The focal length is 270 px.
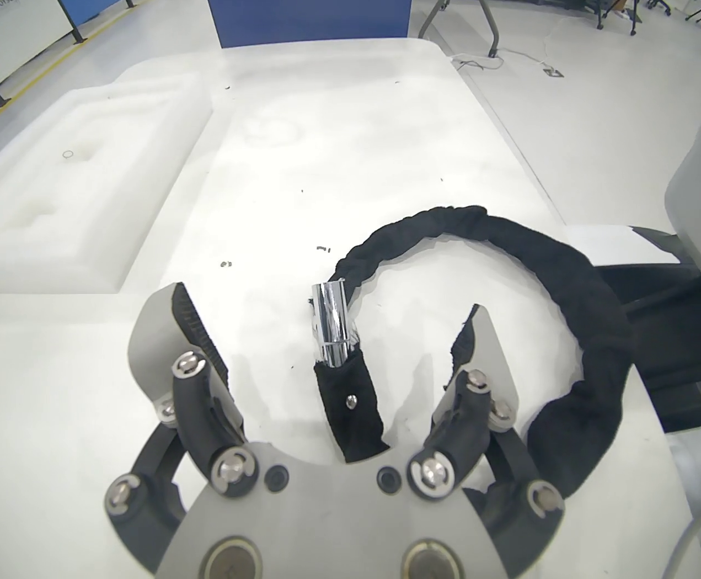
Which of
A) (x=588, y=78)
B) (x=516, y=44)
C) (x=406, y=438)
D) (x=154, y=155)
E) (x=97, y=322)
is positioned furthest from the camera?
(x=516, y=44)

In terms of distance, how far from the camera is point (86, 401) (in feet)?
0.488

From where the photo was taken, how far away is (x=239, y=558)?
0.146ft

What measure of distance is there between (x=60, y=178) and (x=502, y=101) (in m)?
2.145

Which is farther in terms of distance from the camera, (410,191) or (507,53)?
(507,53)

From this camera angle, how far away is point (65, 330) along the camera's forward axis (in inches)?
6.80

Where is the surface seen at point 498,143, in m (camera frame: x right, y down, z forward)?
(0.170, -0.167, 0.304)

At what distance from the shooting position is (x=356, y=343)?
5.81 inches

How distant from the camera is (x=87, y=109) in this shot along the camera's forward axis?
0.298 metres

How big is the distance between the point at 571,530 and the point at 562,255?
0.161 metres

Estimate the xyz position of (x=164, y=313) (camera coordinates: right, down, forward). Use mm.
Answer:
(-67, 8, 89)

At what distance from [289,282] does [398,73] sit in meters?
0.404

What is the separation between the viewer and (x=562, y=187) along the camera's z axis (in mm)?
1245

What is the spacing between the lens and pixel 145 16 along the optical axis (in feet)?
9.449

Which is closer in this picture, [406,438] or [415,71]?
[406,438]

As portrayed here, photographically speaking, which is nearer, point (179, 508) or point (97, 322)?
point (179, 508)

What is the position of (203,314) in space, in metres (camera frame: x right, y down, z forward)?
(-0.106, 0.018, 0.184)

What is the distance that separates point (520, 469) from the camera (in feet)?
0.236

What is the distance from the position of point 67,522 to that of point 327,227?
0.254 meters

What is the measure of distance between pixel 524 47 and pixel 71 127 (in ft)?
10.370

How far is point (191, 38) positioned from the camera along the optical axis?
89.00 inches

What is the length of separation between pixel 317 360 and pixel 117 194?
217 mm

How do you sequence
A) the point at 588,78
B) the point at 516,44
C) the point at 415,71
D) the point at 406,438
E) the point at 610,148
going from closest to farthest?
the point at 406,438, the point at 415,71, the point at 610,148, the point at 588,78, the point at 516,44
